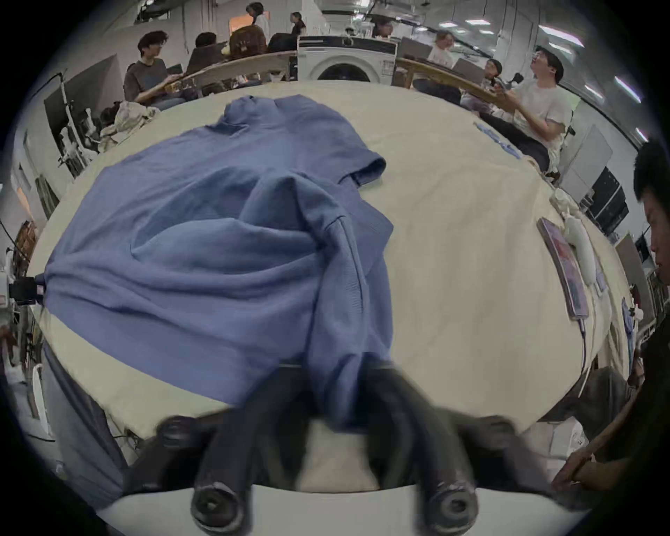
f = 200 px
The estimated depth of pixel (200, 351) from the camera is 10.0 cm.
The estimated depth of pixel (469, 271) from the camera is 14.3 cm.
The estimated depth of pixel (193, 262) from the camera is 11.3 cm.
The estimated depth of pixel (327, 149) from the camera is 18.7 cm.
